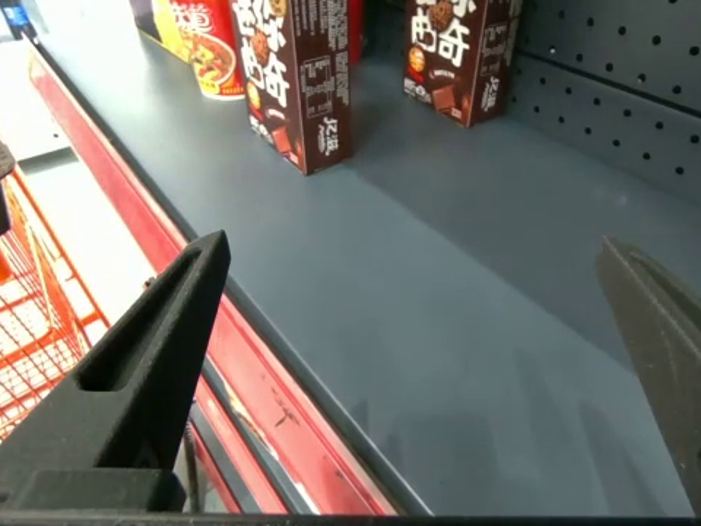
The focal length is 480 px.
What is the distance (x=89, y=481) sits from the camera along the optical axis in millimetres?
62

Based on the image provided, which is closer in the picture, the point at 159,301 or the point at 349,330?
the point at 159,301

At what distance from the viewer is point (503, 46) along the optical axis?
407mm

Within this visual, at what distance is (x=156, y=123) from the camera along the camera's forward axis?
0.441m

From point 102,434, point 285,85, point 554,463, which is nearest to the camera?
point 102,434

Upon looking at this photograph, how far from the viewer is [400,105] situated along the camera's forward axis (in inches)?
17.26

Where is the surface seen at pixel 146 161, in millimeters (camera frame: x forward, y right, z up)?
(402, -166, 83)

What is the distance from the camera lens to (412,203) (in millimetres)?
343

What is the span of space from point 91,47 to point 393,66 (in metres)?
0.348

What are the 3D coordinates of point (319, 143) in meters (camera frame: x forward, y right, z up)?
(0.369, -0.023, 0.092)

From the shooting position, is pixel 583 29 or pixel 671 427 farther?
pixel 583 29

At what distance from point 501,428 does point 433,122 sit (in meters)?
0.281

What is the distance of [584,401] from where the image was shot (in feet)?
0.760

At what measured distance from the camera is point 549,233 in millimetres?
315

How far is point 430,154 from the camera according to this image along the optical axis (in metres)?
0.384

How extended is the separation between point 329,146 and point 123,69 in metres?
0.289

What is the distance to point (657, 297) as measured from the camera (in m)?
0.092

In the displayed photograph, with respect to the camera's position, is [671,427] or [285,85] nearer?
[671,427]

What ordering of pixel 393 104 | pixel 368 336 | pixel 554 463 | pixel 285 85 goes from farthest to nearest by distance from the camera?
pixel 393 104 → pixel 285 85 → pixel 368 336 → pixel 554 463

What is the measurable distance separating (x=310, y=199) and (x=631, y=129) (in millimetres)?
270

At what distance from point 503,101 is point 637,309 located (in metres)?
0.396

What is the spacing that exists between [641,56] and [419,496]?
360mm

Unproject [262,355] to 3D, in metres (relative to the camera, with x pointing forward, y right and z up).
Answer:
(0.270, -0.049, -0.052)
